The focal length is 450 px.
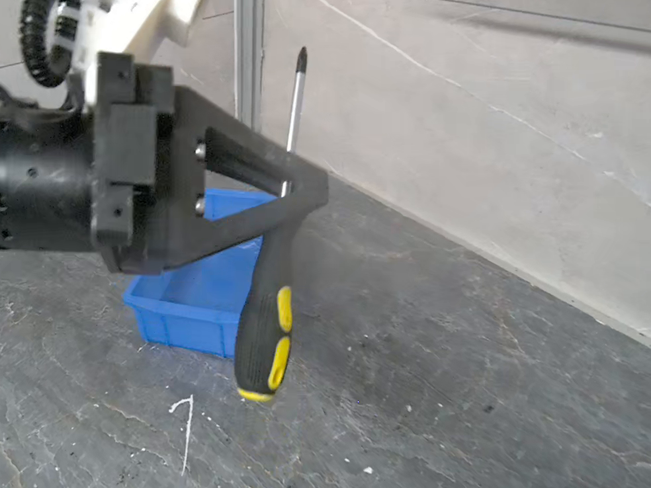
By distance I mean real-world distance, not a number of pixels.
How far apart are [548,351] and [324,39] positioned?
463 mm

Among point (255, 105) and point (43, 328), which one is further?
point (255, 105)

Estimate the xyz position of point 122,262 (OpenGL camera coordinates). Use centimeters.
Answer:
(-7.7, -0.6, -15.5)

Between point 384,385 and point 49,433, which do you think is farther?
point 384,385

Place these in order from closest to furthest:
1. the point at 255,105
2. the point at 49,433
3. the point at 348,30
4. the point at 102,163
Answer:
the point at 102,163 < the point at 49,433 < the point at 348,30 < the point at 255,105

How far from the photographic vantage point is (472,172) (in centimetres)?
58.4

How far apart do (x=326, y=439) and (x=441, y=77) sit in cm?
40.7

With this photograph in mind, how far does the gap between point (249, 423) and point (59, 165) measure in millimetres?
279

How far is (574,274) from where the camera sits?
54.7cm

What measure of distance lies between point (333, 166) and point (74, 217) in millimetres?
599

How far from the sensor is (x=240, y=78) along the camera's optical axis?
788 mm

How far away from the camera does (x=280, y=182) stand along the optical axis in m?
0.199

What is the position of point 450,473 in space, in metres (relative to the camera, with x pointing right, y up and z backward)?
(0.090, -0.163, -0.362)

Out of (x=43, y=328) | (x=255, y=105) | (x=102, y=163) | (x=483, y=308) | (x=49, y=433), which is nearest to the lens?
(x=102, y=163)

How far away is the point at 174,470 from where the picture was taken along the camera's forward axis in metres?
0.323

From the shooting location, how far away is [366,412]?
1.278 feet

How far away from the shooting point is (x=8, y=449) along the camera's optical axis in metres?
0.310

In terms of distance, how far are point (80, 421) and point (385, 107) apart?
0.514 meters

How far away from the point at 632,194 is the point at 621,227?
0.032 m

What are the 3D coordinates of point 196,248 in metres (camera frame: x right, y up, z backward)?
(-0.052, -0.002, -0.171)

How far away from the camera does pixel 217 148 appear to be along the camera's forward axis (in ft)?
0.601

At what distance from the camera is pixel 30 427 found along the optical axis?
0.327m

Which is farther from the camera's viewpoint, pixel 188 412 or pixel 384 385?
pixel 384 385
